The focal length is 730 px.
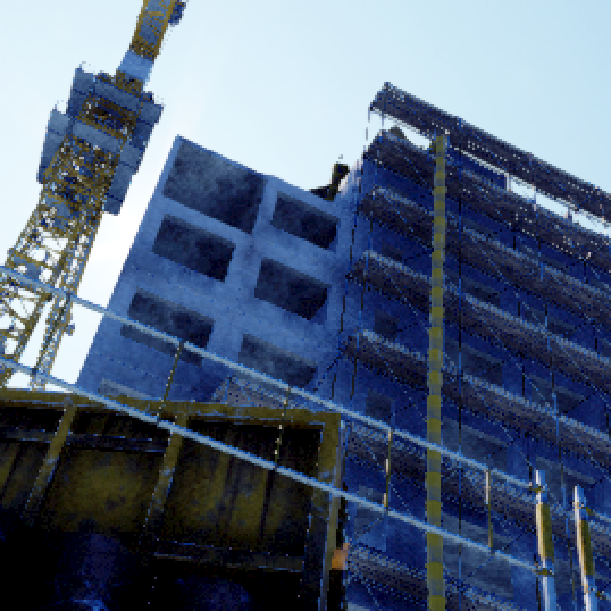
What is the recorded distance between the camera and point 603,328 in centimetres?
3493

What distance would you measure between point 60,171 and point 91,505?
138 feet

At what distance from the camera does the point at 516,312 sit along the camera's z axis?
1305 inches

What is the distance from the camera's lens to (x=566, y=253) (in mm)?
37474

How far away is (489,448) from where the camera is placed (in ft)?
95.3

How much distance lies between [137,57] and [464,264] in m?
30.5

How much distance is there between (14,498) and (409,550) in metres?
20.2

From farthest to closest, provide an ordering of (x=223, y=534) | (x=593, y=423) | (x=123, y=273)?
(x=593, y=423), (x=123, y=273), (x=223, y=534)

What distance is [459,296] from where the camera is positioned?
95.1ft

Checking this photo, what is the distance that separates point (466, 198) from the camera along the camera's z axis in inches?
1412

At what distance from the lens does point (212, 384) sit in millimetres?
23196

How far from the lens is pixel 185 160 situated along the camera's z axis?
101 feet

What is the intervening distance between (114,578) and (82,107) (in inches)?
1829

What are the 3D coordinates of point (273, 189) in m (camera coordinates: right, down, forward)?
(-1.50, -4.63, 30.77)

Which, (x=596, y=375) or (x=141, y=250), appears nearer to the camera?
(x=141, y=250)

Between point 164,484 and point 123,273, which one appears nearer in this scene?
point 164,484

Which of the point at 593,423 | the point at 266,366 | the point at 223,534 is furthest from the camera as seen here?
the point at 593,423

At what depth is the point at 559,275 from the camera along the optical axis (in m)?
33.3

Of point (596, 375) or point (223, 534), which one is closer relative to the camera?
point (223, 534)

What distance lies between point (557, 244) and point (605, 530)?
52.7ft

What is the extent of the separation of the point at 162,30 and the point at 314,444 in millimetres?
51633

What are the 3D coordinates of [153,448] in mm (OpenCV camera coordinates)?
(-984, 922, 4489)

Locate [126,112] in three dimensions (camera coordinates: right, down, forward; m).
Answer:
(-11.91, -12.36, 47.77)
